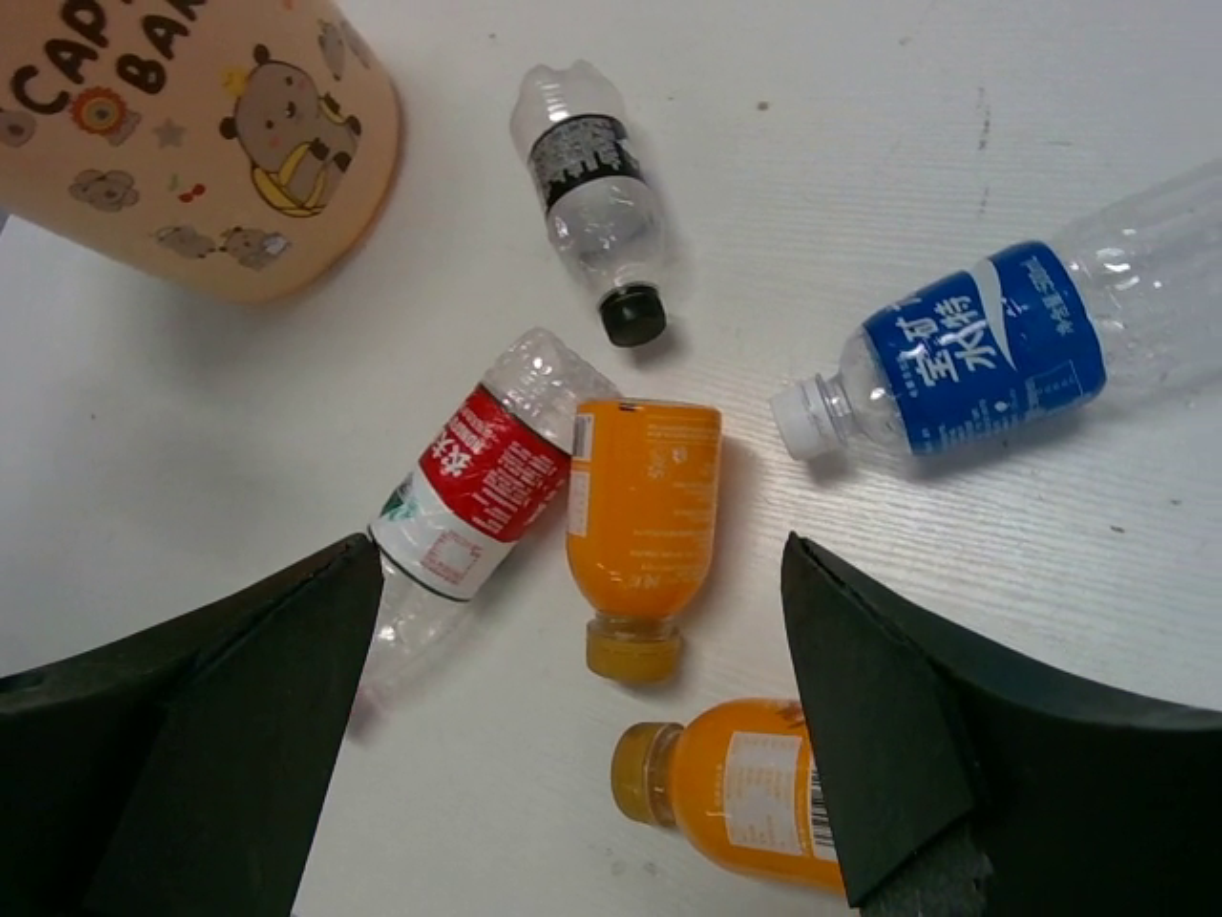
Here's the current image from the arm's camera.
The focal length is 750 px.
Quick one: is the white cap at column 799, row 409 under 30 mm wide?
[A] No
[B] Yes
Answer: [B] Yes
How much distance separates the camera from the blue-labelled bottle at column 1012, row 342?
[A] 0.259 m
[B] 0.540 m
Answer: [A] 0.259 m
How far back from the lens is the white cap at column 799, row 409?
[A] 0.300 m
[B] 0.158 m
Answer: [A] 0.300 m
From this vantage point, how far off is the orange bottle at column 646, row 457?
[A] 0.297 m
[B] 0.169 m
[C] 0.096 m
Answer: [A] 0.297 m
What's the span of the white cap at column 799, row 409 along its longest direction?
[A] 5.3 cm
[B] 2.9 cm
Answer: [B] 2.9 cm
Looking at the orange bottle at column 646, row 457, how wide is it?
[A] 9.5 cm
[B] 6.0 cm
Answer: [B] 6.0 cm
